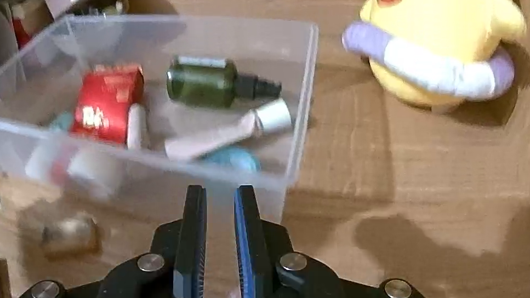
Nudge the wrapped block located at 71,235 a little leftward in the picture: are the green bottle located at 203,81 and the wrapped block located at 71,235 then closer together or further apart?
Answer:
further apart
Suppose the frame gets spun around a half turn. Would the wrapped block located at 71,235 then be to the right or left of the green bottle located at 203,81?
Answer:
right
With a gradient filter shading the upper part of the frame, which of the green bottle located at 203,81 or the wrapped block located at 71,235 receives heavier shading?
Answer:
the green bottle
